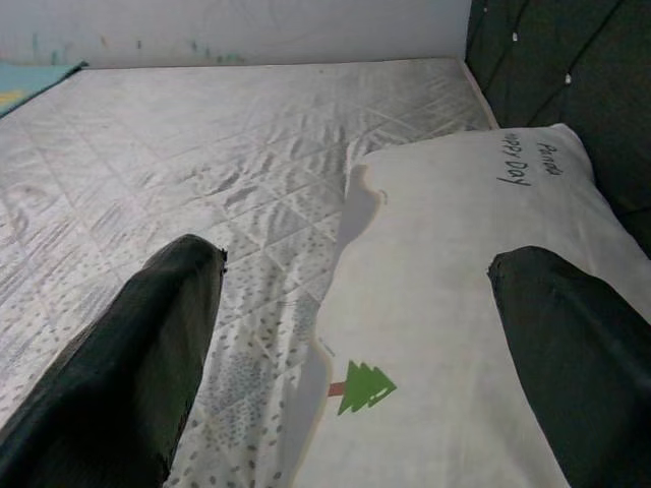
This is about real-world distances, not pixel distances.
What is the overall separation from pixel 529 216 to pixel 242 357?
0.348 m

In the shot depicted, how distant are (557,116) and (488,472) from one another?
1.820 ft

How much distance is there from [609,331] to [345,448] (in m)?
0.258

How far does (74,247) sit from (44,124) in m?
0.597

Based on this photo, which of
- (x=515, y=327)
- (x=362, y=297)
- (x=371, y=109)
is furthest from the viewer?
(x=371, y=109)

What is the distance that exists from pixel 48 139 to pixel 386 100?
824 mm

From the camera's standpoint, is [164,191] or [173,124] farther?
[173,124]

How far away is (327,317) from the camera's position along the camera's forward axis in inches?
15.48

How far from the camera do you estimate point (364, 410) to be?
0.974 ft

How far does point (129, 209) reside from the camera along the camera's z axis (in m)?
0.743

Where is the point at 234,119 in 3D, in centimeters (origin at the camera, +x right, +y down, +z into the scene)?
(-21.7, -29.1, 101.1)

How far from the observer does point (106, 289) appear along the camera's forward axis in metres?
0.595

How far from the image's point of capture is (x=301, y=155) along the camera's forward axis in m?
0.860

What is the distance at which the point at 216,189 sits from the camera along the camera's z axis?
0.777m

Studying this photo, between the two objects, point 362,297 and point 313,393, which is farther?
point 362,297

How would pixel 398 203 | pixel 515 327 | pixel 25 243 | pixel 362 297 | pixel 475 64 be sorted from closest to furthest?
pixel 515 327, pixel 362 297, pixel 398 203, pixel 25 243, pixel 475 64

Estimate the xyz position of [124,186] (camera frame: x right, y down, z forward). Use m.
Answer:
(-0.386, -0.102, 0.806)

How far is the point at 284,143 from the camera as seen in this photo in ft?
2.950

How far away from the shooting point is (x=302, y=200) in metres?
0.737

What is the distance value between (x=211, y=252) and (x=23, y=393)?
519mm

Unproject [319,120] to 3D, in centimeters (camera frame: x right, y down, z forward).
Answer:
(-0.9, -27.8, 97.6)

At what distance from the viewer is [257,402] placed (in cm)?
45.2

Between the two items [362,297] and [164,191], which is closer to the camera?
[362,297]
